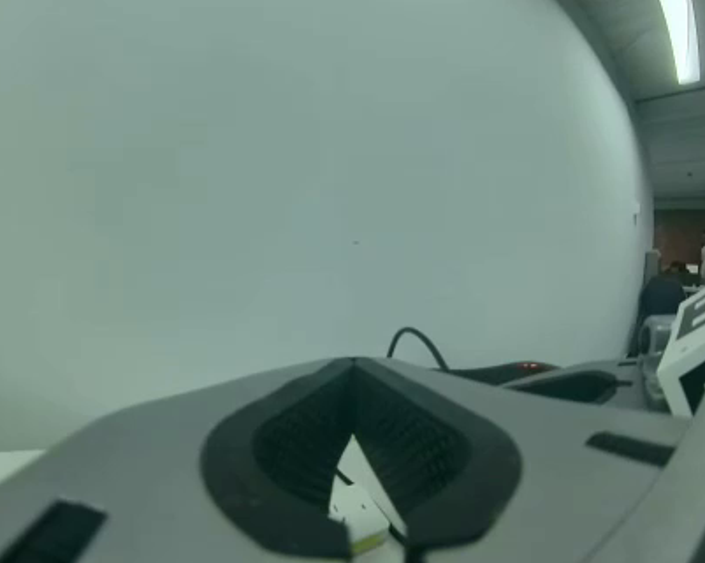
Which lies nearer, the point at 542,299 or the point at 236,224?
the point at 236,224

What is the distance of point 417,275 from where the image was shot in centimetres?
37.2

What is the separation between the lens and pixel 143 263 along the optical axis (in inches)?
9.06

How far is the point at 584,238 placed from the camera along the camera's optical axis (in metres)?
0.555

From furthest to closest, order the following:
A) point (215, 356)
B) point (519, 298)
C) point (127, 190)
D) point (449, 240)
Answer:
point (519, 298), point (449, 240), point (215, 356), point (127, 190)

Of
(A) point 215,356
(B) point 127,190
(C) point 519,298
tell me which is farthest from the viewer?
(C) point 519,298

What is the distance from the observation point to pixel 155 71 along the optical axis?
0.175 metres

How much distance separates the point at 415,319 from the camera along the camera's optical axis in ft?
1.279

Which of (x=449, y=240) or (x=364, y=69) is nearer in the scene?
(x=364, y=69)

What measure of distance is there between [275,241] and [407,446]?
24.5cm

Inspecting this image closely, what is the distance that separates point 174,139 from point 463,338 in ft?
1.618

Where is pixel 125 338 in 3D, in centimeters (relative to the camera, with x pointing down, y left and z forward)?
(7.2, 24.4, 24.1)

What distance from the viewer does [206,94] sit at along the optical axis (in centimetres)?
20.4

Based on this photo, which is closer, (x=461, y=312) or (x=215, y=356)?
(x=215, y=356)

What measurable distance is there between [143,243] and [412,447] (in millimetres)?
285

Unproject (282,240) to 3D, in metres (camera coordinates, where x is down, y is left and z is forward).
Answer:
(-0.044, 0.077, 0.283)

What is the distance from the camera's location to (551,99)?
1.301 ft

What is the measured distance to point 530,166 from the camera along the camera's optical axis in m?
0.412

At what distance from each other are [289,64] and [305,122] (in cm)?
7.0

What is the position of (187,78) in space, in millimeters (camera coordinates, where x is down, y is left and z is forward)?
(-197, 169, 190)

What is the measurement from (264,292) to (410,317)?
208 millimetres

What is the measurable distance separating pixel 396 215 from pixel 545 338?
51.6 centimetres

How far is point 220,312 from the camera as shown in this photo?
0.277 m
